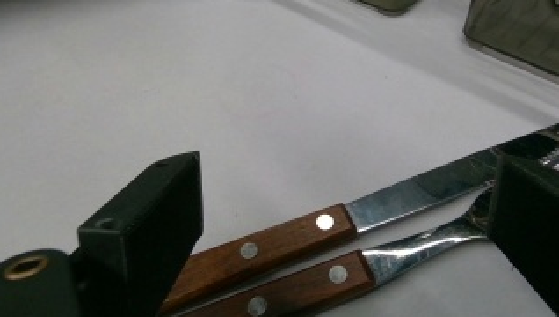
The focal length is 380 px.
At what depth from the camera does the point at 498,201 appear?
8.7 cm

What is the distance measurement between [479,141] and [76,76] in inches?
8.33

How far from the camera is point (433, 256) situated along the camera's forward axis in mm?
126

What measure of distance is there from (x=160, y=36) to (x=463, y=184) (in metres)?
0.190

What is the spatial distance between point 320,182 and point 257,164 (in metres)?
0.028

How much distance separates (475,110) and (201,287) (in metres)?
0.135

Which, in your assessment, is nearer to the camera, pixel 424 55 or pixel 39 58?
pixel 424 55

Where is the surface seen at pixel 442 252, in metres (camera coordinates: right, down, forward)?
(0.056, 0.032, 0.128)

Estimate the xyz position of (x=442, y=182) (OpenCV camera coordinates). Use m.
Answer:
(0.062, 0.009, 0.142)

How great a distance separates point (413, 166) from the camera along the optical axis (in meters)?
0.151

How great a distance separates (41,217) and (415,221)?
0.148 m

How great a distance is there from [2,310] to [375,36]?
0.198m

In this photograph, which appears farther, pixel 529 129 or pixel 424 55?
pixel 424 55

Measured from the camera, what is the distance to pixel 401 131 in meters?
0.163

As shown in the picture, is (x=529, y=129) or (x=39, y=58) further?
(x=39, y=58)

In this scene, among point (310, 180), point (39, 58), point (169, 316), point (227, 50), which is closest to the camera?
point (169, 316)

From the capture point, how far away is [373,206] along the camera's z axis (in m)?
0.139

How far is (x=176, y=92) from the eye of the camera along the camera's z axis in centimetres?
20.0

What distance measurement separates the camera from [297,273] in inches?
4.83

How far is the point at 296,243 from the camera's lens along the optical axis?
129 mm

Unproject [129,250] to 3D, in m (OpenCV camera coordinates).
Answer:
(-0.024, 0.015, 0.065)

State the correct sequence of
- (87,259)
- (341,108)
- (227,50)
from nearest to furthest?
1. (87,259)
2. (341,108)
3. (227,50)

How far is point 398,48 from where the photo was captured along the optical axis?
198 mm
